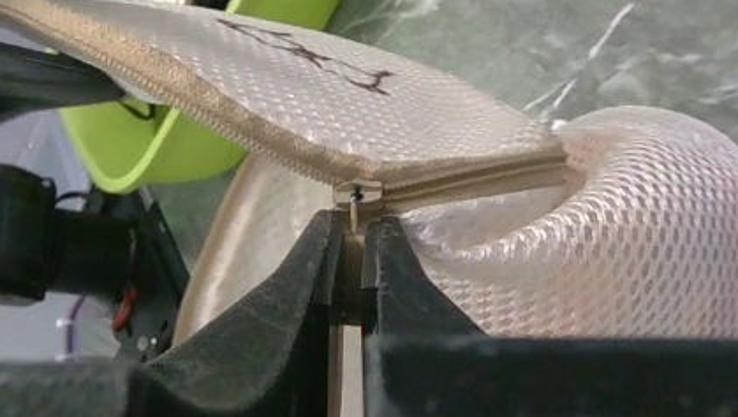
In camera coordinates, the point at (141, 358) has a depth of 22.3 inches.
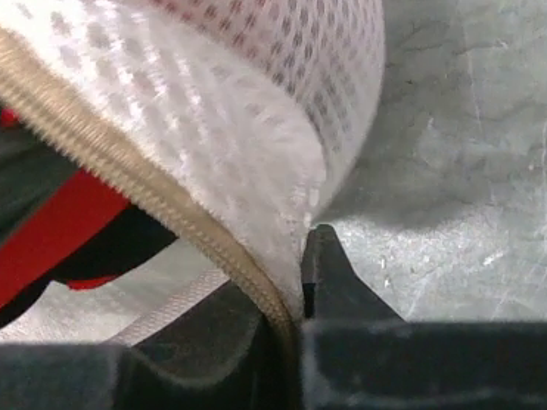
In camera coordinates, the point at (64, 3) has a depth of 3.7 inches.
